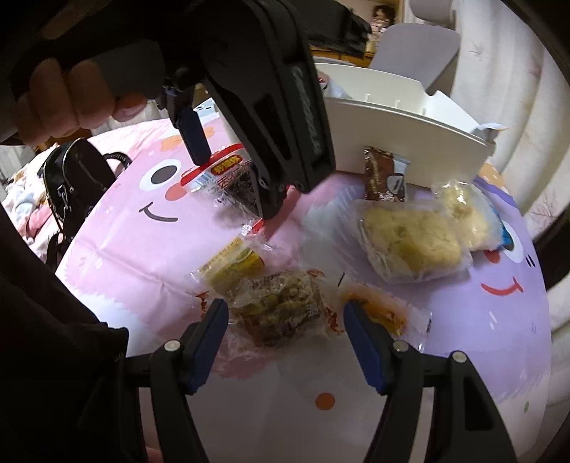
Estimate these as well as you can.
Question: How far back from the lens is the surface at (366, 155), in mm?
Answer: It's 188 mm away.

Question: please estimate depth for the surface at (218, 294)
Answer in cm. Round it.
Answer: Depth: 15 cm.

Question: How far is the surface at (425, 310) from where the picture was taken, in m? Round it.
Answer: 0.14 m.

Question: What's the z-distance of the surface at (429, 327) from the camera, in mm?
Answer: Close to 135 mm.

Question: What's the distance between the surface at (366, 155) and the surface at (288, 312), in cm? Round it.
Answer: About 16 cm apart.

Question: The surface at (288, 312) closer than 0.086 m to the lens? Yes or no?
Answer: No.

